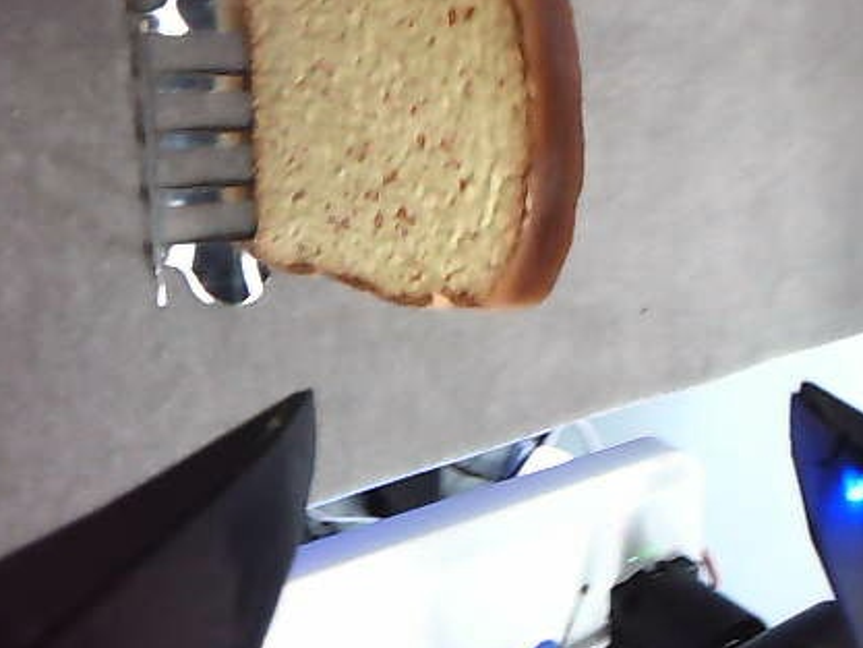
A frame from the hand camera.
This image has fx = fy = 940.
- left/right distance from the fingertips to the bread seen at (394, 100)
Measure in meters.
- 0.046m left
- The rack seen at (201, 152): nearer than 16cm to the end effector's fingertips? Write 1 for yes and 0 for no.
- 0
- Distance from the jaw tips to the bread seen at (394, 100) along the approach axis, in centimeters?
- approx. 14.6cm
